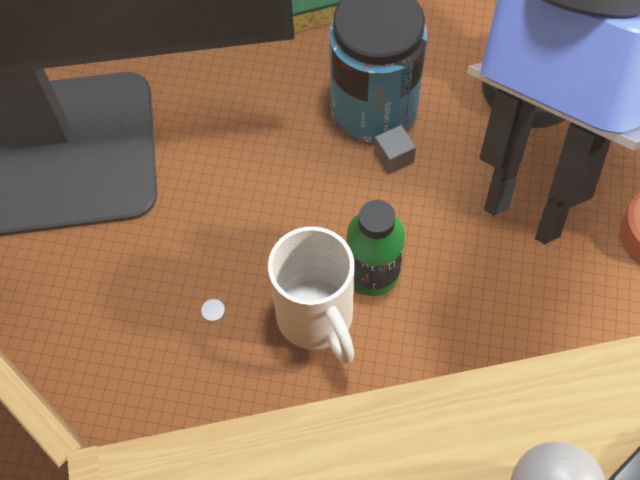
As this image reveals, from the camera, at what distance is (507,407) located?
0.468m

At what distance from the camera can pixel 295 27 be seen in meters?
0.980

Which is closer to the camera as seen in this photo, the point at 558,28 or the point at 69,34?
the point at 558,28

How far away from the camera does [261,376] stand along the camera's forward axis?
0.819 metres

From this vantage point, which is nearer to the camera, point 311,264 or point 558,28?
point 558,28

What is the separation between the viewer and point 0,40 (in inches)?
30.05

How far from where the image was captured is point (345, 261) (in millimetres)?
781

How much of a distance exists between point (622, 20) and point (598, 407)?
0.204 m

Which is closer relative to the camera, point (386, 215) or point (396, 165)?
point (386, 215)

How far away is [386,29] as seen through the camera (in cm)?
81.5

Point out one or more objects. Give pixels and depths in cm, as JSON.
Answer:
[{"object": "block", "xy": [394, 149], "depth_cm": 88.7}, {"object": "jar", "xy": [376, 65], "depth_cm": 81.7}]

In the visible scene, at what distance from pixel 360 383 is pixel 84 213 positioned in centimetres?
30.5

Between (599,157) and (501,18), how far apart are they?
0.099 meters

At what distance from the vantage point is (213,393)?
2.666ft

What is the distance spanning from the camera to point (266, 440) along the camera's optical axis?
0.463 metres

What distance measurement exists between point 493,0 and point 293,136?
0.271m

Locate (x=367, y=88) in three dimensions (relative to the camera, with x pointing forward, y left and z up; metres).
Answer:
(0.841, -0.043, 0.136)

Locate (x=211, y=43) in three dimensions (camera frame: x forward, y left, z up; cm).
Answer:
(80.2, 9.3, 16.8)
